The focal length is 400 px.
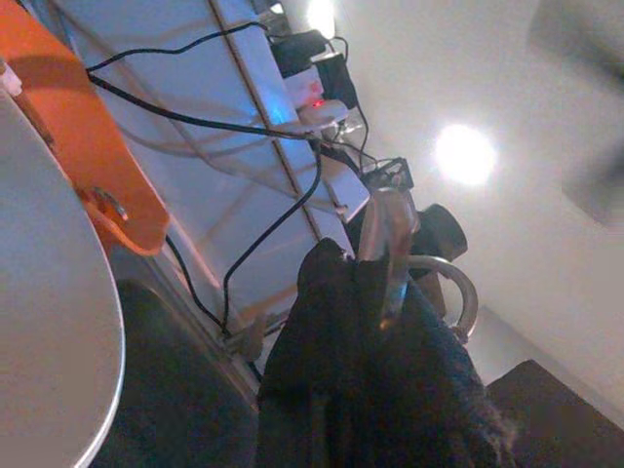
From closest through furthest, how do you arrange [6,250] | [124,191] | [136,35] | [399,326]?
1. [399,326]
2. [6,250]
3. [124,191]
4. [136,35]

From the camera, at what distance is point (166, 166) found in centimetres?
47.0

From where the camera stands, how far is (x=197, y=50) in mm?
415

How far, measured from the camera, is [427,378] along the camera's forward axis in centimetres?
6.0

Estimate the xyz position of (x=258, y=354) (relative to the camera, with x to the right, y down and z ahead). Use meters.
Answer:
(-0.075, 0.156, 0.534)

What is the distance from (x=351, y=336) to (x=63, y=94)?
33.3 centimetres

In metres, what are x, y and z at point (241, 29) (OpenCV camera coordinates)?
(-0.078, -0.223, 0.417)

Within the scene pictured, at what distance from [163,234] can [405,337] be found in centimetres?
27.1

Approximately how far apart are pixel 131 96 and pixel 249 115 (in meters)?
0.127

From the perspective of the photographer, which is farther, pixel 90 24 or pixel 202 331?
pixel 202 331

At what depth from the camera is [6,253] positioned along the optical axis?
0.136 metres

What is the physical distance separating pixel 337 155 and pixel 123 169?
0.888 ft

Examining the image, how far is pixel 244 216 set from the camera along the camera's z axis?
20.80 inches

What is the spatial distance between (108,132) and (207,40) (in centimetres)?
15.9

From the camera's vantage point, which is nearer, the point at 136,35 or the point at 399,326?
the point at 399,326

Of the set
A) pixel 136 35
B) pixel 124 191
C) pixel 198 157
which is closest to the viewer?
pixel 124 191

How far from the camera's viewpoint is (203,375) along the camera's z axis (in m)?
0.514

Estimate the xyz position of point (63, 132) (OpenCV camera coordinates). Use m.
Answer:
(-0.191, -0.082, 0.299)

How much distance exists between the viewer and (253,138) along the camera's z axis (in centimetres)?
48.1

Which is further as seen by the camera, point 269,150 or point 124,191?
point 269,150

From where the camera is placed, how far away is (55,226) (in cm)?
14.8

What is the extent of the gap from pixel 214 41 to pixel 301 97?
12.4 cm

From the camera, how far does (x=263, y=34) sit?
42.6 centimetres
